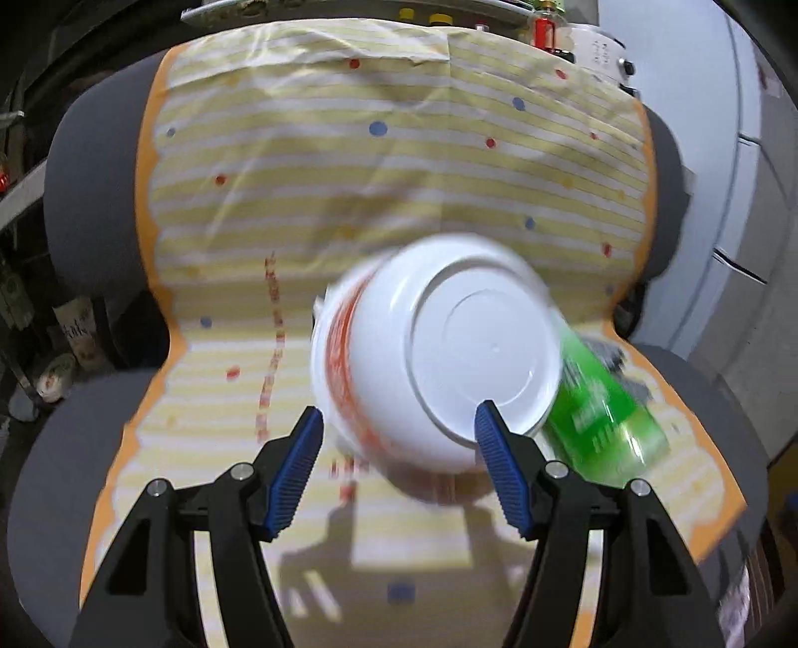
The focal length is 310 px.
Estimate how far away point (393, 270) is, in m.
0.133
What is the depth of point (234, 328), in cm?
30.1
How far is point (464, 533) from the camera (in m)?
0.156
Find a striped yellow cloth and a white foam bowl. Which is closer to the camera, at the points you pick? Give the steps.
Striped yellow cloth: pixel (298, 149), depth ~ 21.4 cm
White foam bowl: pixel (442, 325), depth ~ 12.7 cm
Comparison: 12.7 < 21.4
Answer: white foam bowl
